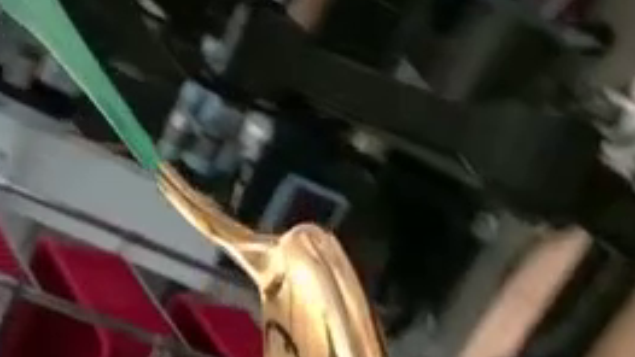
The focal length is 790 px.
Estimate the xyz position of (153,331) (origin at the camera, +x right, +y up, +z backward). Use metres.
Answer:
(-0.351, -0.329, -1.642)

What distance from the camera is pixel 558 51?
2.746 meters

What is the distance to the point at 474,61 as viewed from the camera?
9.495 ft

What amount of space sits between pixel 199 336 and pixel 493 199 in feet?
4.221

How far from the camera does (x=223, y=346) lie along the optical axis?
5.708 feet

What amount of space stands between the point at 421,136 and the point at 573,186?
0.402 feet

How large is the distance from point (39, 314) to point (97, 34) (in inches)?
55.01

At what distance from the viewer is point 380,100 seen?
0.641m

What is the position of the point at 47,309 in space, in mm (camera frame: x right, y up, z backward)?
(-551, -269, -1566)

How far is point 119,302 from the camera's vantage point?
168.6 cm

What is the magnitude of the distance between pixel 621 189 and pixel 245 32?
1.084ft

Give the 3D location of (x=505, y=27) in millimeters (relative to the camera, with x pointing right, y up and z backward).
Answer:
(662, 523, -2820)

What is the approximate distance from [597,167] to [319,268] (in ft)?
1.801

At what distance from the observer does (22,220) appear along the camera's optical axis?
6.244 feet

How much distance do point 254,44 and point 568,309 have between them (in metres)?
0.362

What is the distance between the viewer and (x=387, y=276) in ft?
9.700

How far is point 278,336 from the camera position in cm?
12.2

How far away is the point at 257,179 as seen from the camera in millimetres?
2663
